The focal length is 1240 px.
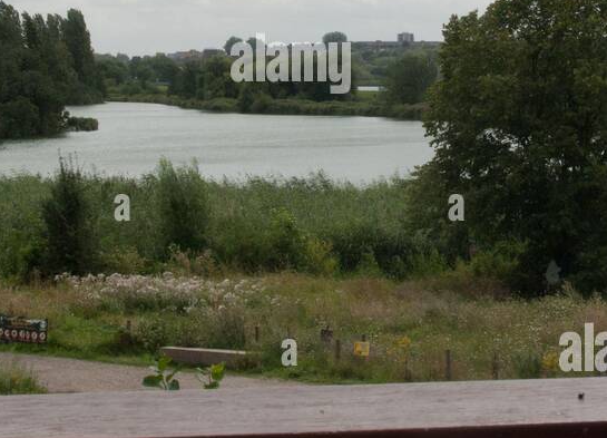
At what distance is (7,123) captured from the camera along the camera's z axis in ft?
110

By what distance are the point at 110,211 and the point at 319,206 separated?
5671 mm

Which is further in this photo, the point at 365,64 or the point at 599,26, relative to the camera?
the point at 365,64

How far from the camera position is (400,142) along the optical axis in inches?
2017

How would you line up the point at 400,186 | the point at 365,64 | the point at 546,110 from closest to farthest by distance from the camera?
1. the point at 546,110
2. the point at 400,186
3. the point at 365,64

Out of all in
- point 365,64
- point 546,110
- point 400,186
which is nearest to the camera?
point 546,110

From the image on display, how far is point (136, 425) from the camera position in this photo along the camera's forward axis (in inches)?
62.3

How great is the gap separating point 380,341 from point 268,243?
10.9 metres

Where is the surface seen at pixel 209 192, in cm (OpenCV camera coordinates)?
(-257, -74, 3413)

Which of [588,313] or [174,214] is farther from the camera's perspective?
[174,214]

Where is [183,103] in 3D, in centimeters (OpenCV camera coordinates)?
(-564, -542, 5785)

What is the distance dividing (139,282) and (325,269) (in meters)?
6.72

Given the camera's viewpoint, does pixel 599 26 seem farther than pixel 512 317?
Yes

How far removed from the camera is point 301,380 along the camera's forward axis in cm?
1794

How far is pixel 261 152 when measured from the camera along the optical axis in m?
46.8

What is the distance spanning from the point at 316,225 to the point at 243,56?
30.1 feet

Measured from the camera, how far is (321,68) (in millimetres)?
39464

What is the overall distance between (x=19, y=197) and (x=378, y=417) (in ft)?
105

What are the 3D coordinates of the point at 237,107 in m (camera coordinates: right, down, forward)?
(-3.13, -5.30, 58.80)

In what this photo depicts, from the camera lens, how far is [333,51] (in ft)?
142

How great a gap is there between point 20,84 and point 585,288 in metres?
15.9

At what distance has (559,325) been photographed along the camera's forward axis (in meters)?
21.0

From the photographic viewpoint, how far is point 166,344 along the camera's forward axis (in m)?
20.6
